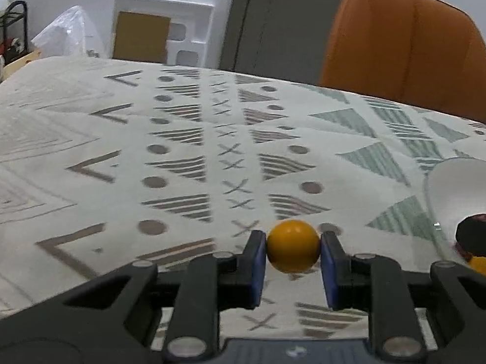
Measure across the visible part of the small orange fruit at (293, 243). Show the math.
Actual size ≈ 2.1 cm
Edge pixels: (293, 219), (293, 273)
Size in pixels = 273 - 219 = 54 px
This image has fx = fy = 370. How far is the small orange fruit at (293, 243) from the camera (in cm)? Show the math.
Depth = focal length * actual size / size in pixels = 370 * 2.1 / 54 = 14.4 cm
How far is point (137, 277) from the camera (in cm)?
8.3
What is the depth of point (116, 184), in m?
0.244
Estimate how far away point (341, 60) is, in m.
0.651
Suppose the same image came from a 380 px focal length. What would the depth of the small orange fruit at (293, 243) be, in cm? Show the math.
Depth = focal length * actual size / size in pixels = 380 * 2.1 / 54 = 14.8 cm
